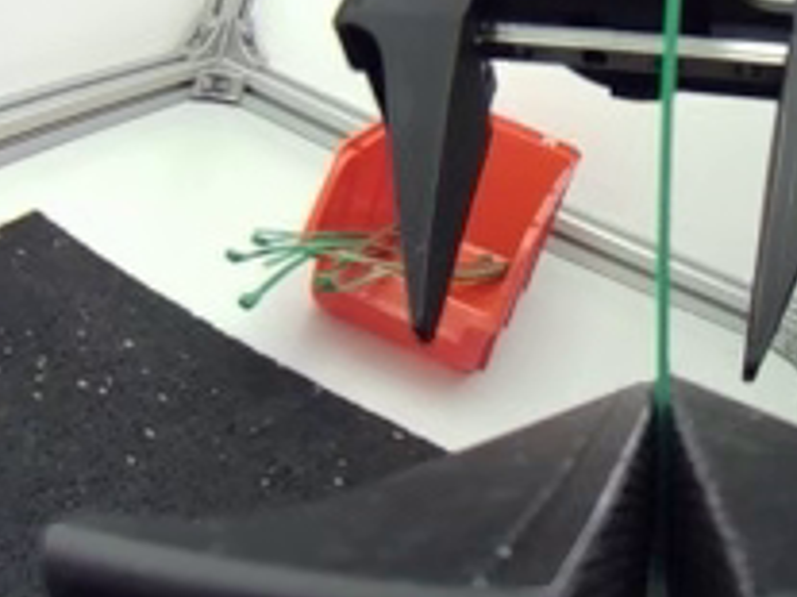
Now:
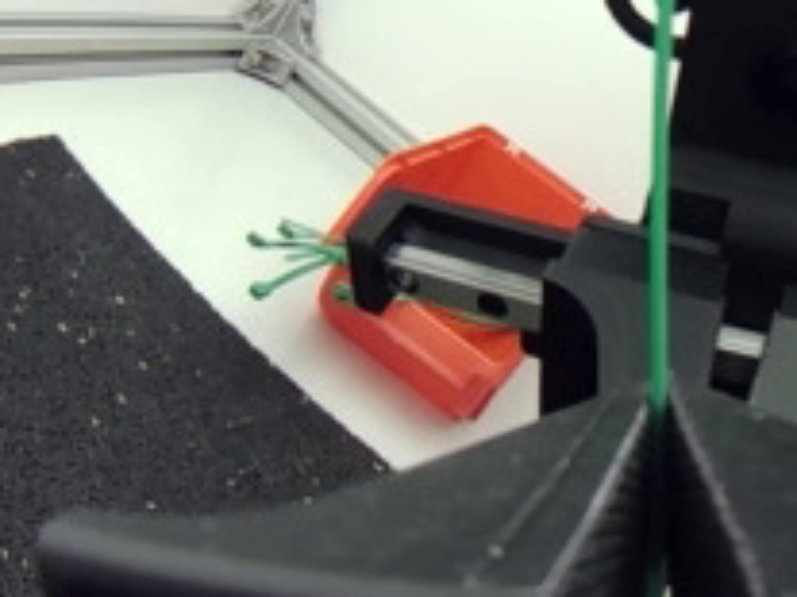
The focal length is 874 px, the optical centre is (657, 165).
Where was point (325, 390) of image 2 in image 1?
[335, 377]
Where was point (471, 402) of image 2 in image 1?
[475, 354]
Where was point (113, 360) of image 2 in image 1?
[135, 399]
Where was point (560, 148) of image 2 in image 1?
[511, 92]
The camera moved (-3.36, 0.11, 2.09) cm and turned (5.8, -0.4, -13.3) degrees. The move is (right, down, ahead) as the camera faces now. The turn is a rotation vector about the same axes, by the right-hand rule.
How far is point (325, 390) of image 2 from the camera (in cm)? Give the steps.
Same point in image 1: (335, 377)
Lens distortion: too large to triangulate
Depth ≈ 48.9 cm
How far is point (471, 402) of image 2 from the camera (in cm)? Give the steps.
Same point in image 1: (475, 354)
Lens distortion: too large to triangulate
Depth ≈ 54.0 cm
